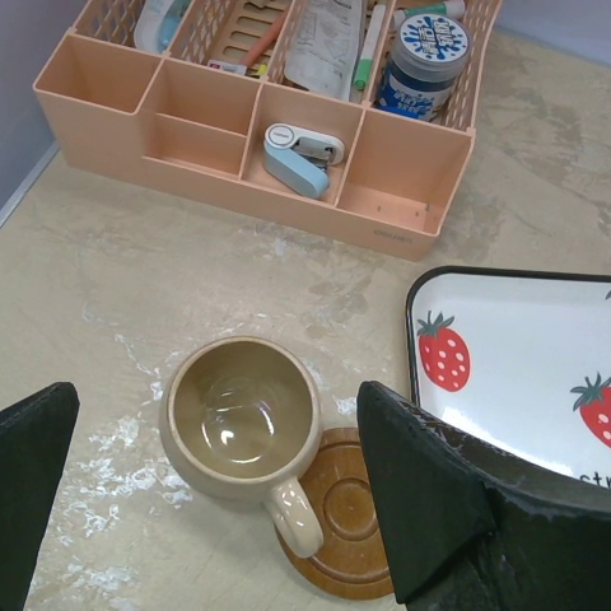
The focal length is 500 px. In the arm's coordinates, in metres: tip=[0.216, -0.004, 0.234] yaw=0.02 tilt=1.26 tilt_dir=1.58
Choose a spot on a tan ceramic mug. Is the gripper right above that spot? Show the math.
Tan ceramic mug: at (241, 427)
Spot straight below the gripper: (222, 472)
Gap right in the image ≈ 0.013 m
Gap up in the image ≈ 0.032 m
Image right, in the arm's axes = (cos(yaw), sin(yaw)) = (cos(0.02), sin(0.02)) = (1.000, 0.020)
Image up, in the arm's axes = (-sin(yaw), cos(yaw)) = (-0.020, 1.000)
Move = gap right × image right + gap up × image up = 0.013 × (1.000, 0.020) + 0.032 × (-0.020, 1.000) = (0.012, 0.032) m
Goal = tip + move = (0.216, -0.004) + (0.012, 0.032) = (0.228, 0.028) m
Length of the move = √(0.012² + 0.032²) = 0.034 m
Lined up (within 0.02 m)? 0.034 ≥ 0.02, so no
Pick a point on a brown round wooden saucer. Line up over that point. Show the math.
Brown round wooden saucer: at (351, 569)
Spot straight below the gripper: (222, 472)
Gap right in the image ≈ 0.085 m
Gap up in the image ≈ -0.061 m
Image right, in the arm's axes = (cos(yaw), sin(yaw)) = (cos(0.02), sin(0.02)) = (1.000, 0.020)
Image up, in the arm's axes = (-sin(yaw), cos(yaw)) = (-0.020, 1.000)
Move = gap right × image right + gap up × image up = 0.085 × (1.000, 0.020) + (-0.061) × (-0.020, 1.000) = (0.086, -0.059) m
Goal = tip + move = (0.216, -0.004) + (0.086, -0.059) = (0.302, -0.063) m
Length of the move = √(0.086² + (-0.059)²) = 0.104 m
Lined up to begin with (within 0.02 m)? 0.104 ≥ 0.02, so no
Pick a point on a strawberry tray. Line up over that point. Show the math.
Strawberry tray: at (526, 359)
Spot straight below the gripper: (222, 472)
Gap right in the image ≈ 0.238 m
Gap up in the image ≈ 0.084 m
Image right, in the arm's axes = (cos(yaw), sin(yaw)) = (cos(0.02), sin(0.02)) = (1.000, 0.020)
Image up, in the arm's axes = (-sin(yaw), cos(yaw)) = (-0.020, 1.000)
Move = gap right × image right + gap up × image up = 0.238 × (1.000, 0.020) + 0.084 × (-0.020, 1.000) = (0.236, 0.089) m
Goal = tip + move = (0.216, -0.004) + (0.236, 0.089) = (0.452, 0.085) m
Length of the move = √(0.236² + 0.089²) = 0.252 m
Lined up to begin with (within 0.02 m)? 0.252 ≥ 0.02, so no
